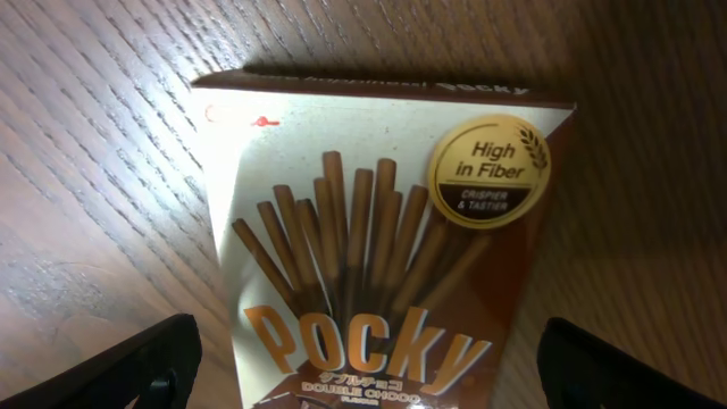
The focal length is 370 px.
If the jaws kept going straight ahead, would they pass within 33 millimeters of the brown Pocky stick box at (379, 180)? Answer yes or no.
no
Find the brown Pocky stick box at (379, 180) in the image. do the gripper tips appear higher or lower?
lower
